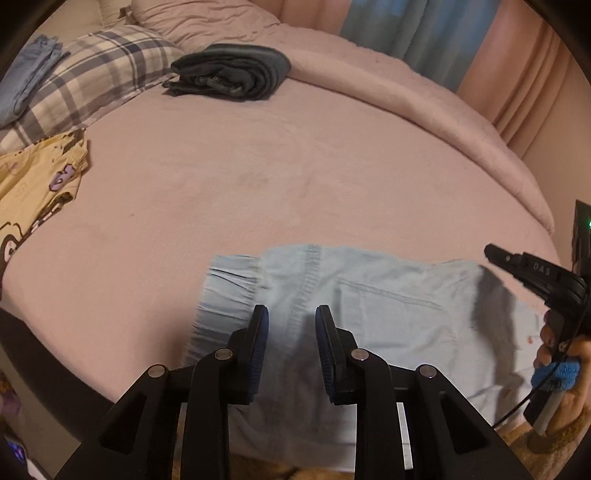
Q: What distance separates the spot at pixel (155,86) from the camera? Write numbers in words.
A: Thirty-four centimetres
Q: The spot at pixel (282,342) closer than 30 centimetres to the lens? (Y/N)
A: Y
Q: Looking at this photo, would you say the spot at pixel (184,328) is nearer to the camera than the spot at pixel (354,192)? (Y/N)
A: Y
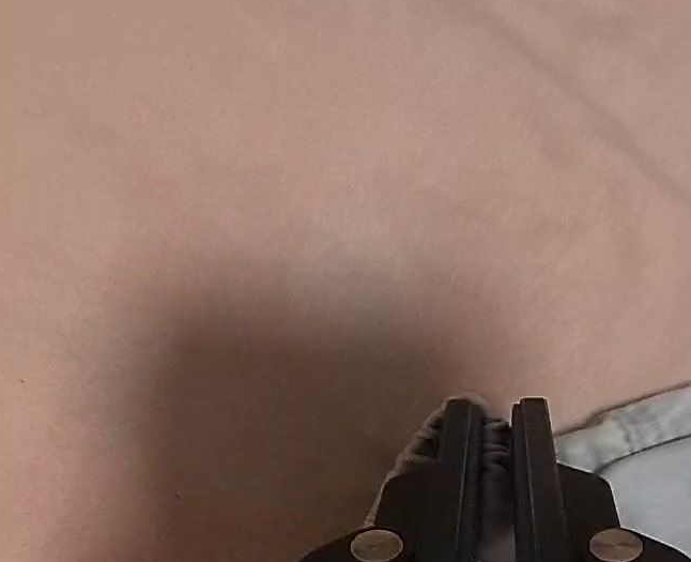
Q: What distance separates the spot at pixel (448,19) from the camera? Write numbers in words.
A: Nineteen centimetres
Q: The spot at pixel (240,212) closer than 9 centimetres to the lens? (Y/N)
A: N
Q: Looking at this photo, would you say the spot at pixel (378,334) is nearer to the camera than the spot at pixel (63,44)? (Y/N)
A: Y
